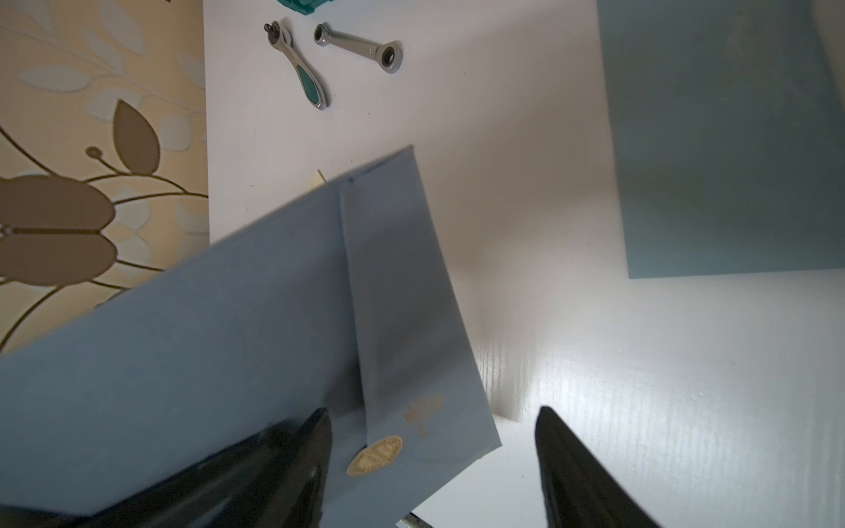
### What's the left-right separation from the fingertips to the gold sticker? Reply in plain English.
Laterally, the gold sticker lies away from the gripper tips by 2.6 cm to the left.

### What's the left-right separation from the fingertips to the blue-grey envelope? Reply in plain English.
Laterally, the blue-grey envelope lies away from the gripper tips by 5.7 cm to the left.

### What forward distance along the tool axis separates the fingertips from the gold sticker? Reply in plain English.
To be level with the gold sticker, the gripper must still advance 2.2 cm.

